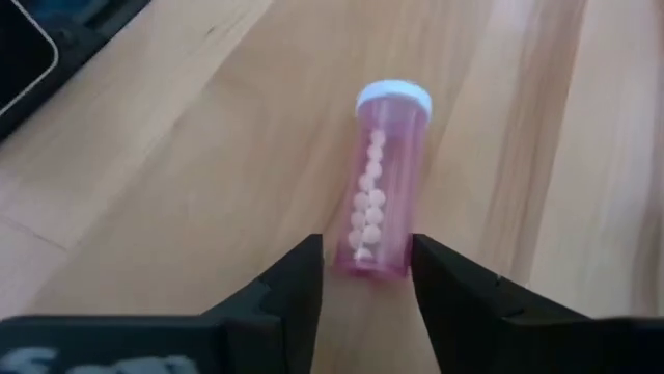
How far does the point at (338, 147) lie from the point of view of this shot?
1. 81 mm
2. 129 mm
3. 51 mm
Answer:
2. 129 mm
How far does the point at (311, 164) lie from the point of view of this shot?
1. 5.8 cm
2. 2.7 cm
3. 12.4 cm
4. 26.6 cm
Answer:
3. 12.4 cm
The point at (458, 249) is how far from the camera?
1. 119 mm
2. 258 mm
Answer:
1. 119 mm
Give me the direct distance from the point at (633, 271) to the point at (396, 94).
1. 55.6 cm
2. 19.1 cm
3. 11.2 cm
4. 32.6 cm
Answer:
3. 11.2 cm
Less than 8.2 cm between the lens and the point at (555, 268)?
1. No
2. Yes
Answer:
1. No
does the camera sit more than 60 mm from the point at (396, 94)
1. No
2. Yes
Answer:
2. Yes
